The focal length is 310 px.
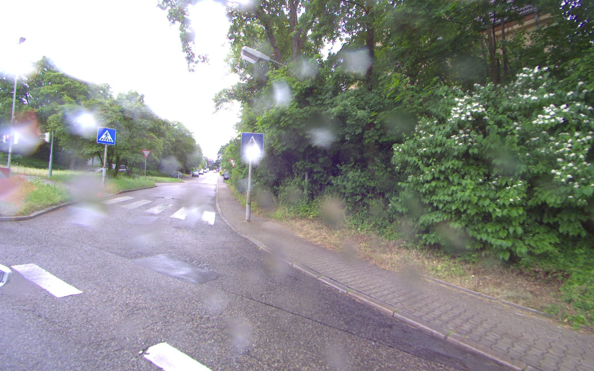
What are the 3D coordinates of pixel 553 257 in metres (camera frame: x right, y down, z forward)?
(4.38, 1.04, 5.24)

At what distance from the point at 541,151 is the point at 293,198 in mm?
7946

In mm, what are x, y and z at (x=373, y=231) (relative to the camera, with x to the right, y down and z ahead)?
(2086, 1020, 8511)

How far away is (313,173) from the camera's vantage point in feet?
37.8

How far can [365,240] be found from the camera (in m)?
8.16

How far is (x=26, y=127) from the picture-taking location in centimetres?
3773

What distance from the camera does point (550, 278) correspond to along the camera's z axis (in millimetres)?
5163

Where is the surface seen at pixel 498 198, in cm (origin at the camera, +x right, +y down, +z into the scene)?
(361, 7, 550)

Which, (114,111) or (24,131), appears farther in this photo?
(24,131)

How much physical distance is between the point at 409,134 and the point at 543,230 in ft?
11.5

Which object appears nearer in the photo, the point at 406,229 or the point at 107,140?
the point at 406,229

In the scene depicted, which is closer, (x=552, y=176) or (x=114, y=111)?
(x=552, y=176)

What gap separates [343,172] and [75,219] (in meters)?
8.39

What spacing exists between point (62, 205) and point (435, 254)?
11016 mm

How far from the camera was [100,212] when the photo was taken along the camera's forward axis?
9932 mm

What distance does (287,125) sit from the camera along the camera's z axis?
10.2 metres

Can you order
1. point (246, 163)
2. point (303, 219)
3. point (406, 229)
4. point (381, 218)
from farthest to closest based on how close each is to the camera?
point (246, 163) > point (303, 219) > point (381, 218) > point (406, 229)

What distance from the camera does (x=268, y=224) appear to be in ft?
35.1

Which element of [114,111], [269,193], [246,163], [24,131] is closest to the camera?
[269,193]

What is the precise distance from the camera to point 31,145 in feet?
146

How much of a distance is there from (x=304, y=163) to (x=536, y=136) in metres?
6.81

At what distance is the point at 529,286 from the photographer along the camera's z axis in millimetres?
5163

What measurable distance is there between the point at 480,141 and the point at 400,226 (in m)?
3.26
